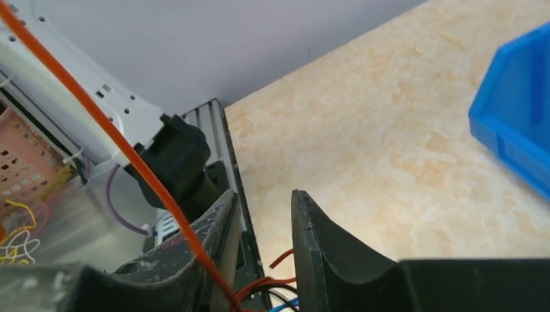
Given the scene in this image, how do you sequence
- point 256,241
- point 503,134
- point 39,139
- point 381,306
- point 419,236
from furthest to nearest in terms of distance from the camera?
point 39,139 > point 256,241 > point 419,236 > point 503,134 > point 381,306

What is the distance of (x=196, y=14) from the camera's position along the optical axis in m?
0.634

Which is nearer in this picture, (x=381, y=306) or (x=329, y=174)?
(x=381, y=306)

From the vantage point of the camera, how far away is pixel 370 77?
56.4cm

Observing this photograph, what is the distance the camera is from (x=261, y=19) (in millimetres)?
664

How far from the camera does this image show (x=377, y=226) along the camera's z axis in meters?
0.379

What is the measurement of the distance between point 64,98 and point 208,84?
373 millimetres

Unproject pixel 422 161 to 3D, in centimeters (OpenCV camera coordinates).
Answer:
(16.8, 0.6, 41.1)

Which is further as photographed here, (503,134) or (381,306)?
(503,134)

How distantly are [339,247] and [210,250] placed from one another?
0.031m

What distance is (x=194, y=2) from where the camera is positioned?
2.042ft

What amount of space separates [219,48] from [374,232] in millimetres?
463

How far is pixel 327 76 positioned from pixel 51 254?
53.6cm

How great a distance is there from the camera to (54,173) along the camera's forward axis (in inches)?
28.10

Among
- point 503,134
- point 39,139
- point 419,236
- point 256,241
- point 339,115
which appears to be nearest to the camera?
point 503,134

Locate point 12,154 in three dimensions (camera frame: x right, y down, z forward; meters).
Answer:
(-0.482, -0.002, 0.660)

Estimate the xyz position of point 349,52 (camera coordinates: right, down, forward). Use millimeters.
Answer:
(133, -186, 646)

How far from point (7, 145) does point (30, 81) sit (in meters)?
0.381

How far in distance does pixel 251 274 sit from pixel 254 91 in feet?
1.412

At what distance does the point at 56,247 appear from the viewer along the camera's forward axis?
0.587m

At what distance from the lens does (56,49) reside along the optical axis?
34.9 centimetres

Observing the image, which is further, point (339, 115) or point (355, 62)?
point (355, 62)

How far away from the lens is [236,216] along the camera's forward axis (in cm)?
12.8
